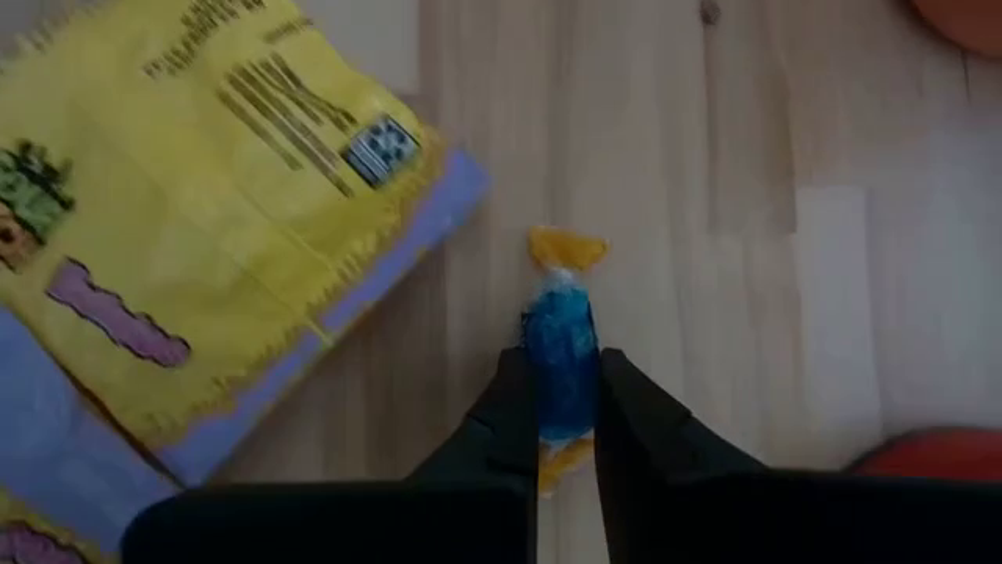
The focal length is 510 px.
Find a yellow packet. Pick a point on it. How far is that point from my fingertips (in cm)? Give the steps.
Where the fingertips would meet: at (555, 371), depth ≈ 10.9 cm
Yellow packet: at (221, 169), depth ≈ 8.9 cm
Forward = object depth - fingertip depth = 8.9 - 10.9 = -2.0 cm
Right of the fingertips ≈ -6.1 cm
Down from the fingertips ≈ -3.9 cm
Total distance = √(forward² + right² + down²) = √((-2.0)² + (-6.1)² + (-3.9)²) = 7.5 cm
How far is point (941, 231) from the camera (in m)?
0.142
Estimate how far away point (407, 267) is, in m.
0.099
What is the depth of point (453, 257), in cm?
11.1
